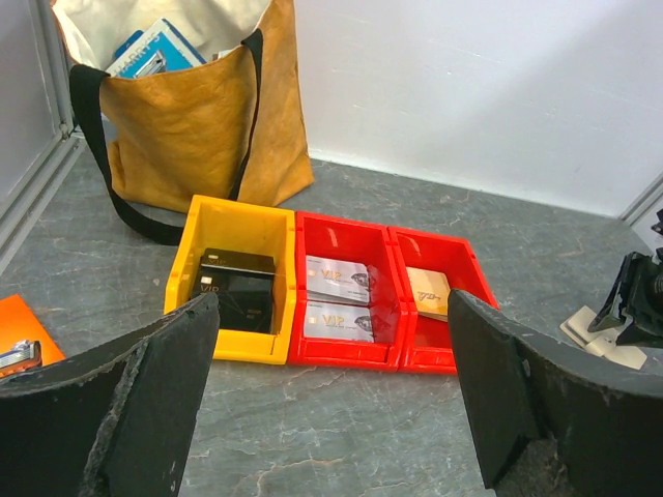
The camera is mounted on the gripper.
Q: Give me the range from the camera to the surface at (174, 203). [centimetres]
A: 53.2 centimetres
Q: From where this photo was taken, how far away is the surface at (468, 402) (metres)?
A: 0.127 metres
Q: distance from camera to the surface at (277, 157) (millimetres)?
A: 580 millimetres
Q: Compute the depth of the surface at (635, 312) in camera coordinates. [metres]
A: 0.498 metres
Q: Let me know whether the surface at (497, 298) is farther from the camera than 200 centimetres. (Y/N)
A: N
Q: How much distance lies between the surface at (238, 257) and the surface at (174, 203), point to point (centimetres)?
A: 12.0 centimetres
